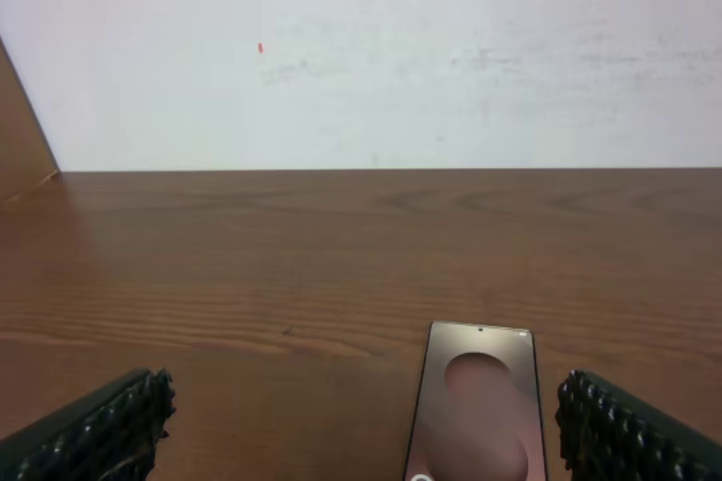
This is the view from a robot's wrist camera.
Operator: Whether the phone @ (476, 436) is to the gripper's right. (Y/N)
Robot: Y
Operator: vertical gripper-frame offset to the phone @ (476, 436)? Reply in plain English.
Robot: 14.1 cm down.
